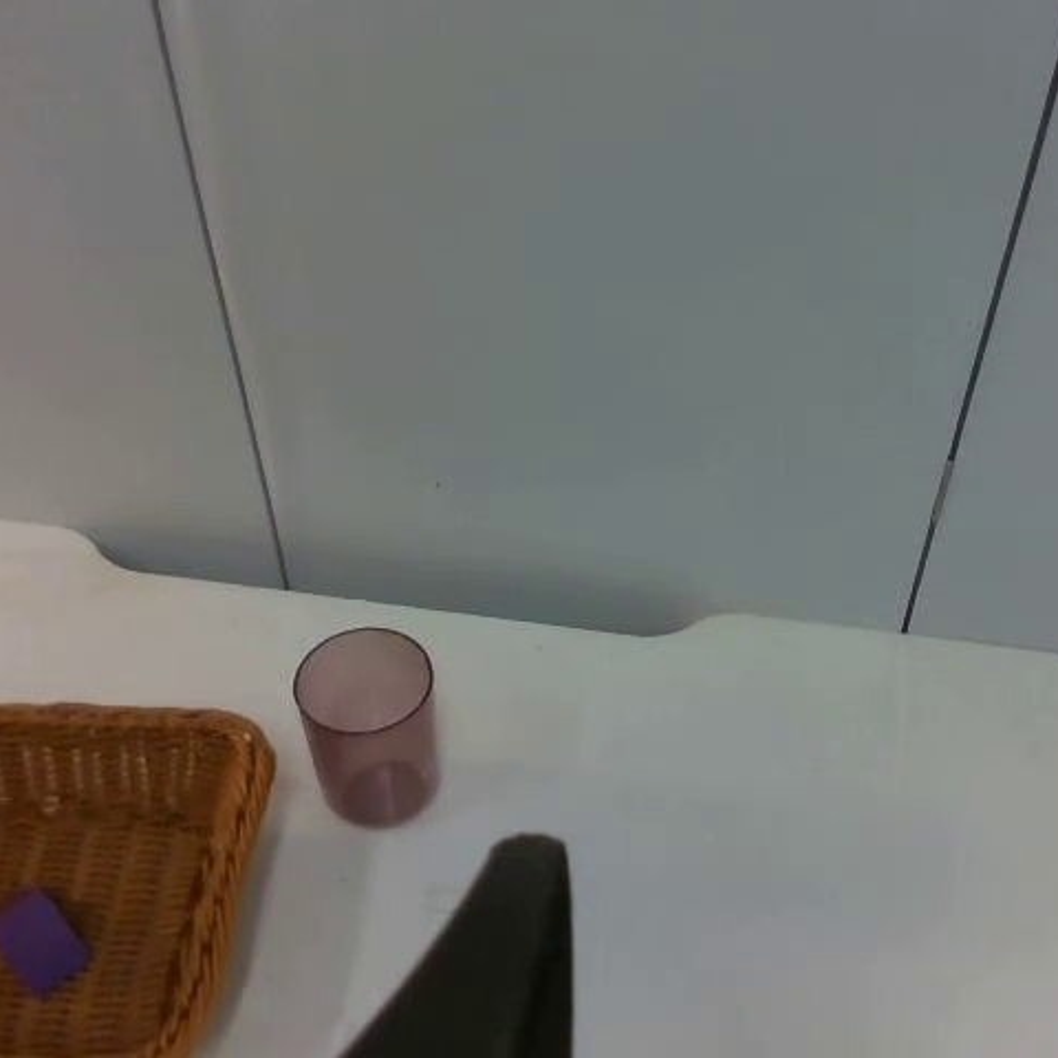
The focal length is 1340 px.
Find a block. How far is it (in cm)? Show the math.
Position in the image: (36, 942)
Edge pixels: (8, 901), (67, 981)
Size in the image = sqrt((67 - 8)^2 + (981 - 901)^2) = 99 px
Real size: about 4.7 cm
Depth = focal length * real size / size in the image = 1340 * 4.7 / 99 = 63.6 cm
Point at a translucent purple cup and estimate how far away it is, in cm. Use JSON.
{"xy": [366, 730], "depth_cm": 63.9}
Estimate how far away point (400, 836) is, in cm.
71.6
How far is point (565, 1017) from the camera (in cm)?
10.6
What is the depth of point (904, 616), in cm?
83.4
